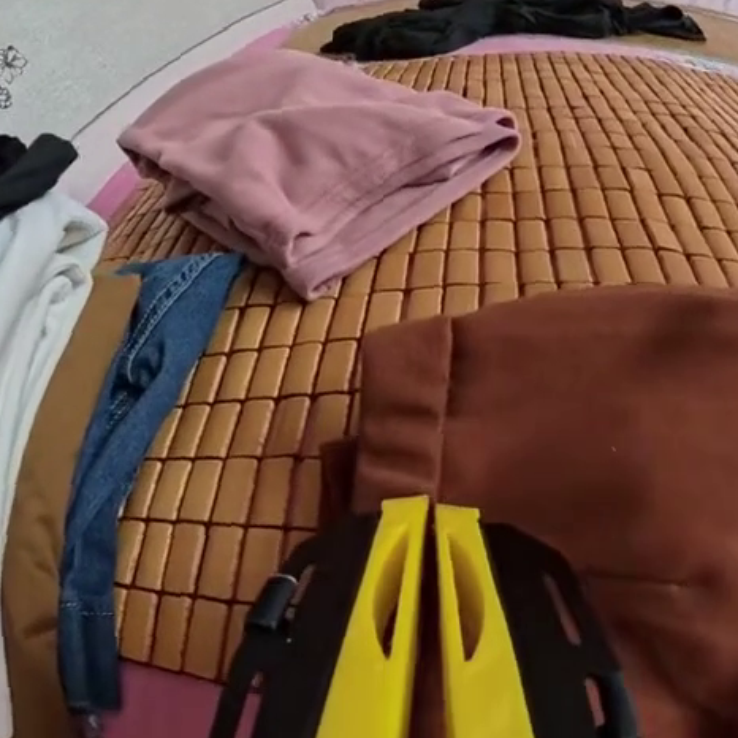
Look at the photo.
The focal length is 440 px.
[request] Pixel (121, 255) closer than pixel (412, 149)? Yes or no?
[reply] No
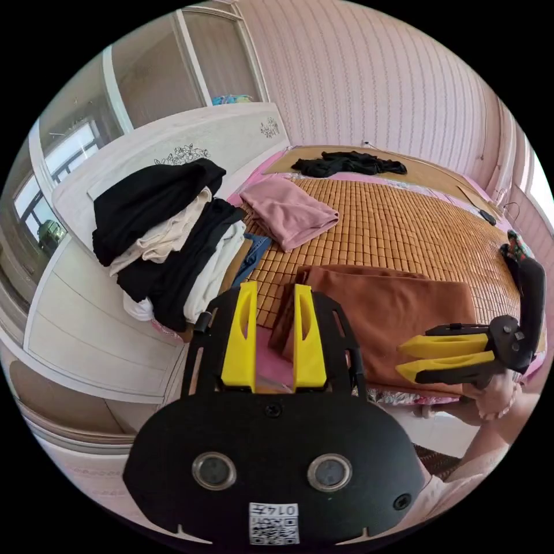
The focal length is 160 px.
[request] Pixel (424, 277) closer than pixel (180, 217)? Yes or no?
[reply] No
